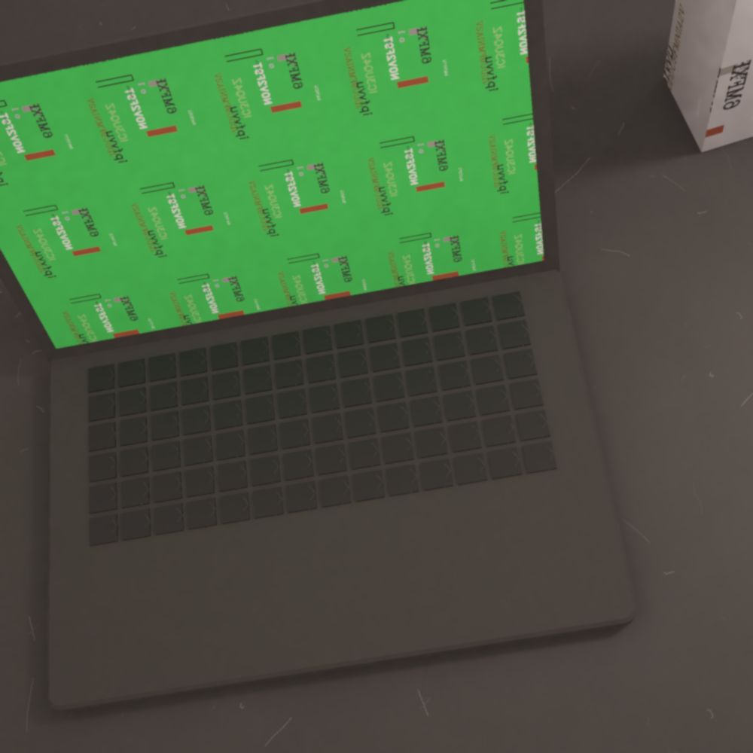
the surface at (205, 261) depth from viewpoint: 23.6 inches
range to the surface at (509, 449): 22.9 inches
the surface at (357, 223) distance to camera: 23.1 inches
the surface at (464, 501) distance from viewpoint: 22.6 inches
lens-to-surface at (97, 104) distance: 20.6 inches
